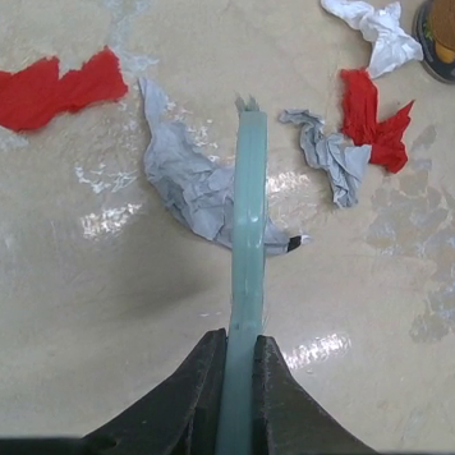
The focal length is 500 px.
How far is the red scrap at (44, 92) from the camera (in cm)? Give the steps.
Real span: about 3.4 cm
Opposite edges: (36, 61), (51, 117)
Span in pixels = sqrt((51 - 36)^2 + (117 - 61)^2) = 58 px
Distance = focal length * real span / span in pixels = 500 * 3.4 / 58 = 29.3 cm
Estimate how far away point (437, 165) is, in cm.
40.3
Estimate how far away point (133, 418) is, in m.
0.083
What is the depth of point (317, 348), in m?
0.353
